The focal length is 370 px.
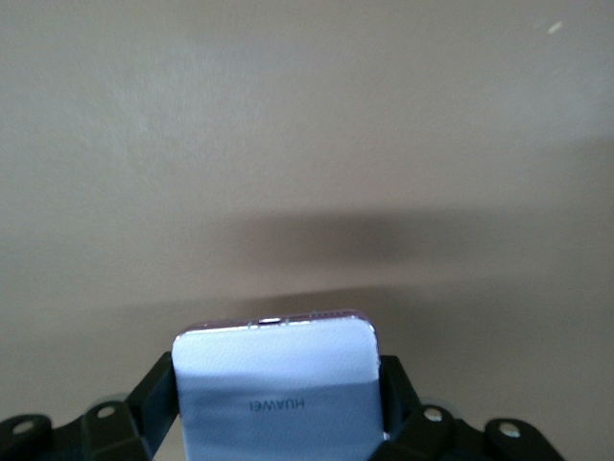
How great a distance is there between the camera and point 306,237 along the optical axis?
206mm

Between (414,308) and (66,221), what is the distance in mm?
198

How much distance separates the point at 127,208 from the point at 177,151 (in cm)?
4.1

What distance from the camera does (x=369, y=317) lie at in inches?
8.43

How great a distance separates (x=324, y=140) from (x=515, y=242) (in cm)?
12.4

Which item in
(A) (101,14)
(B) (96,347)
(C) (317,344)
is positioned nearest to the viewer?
(C) (317,344)

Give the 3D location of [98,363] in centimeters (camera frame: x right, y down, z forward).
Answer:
(-12.0, 7.5, 20.9)

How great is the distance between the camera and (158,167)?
0.196 meters

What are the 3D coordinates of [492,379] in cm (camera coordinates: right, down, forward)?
(11.2, 9.0, 22.4)

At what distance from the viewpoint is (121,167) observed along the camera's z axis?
19.5cm

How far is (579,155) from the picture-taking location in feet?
0.680

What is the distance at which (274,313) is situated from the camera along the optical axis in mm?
211

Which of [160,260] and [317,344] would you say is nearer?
[317,344]

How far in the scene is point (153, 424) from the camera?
121 millimetres

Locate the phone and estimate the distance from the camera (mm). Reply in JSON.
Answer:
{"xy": [275, 384], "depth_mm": 133}

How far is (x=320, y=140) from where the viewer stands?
0.651 feet

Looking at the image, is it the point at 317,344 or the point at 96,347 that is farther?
the point at 96,347

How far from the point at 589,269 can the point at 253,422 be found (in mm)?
209
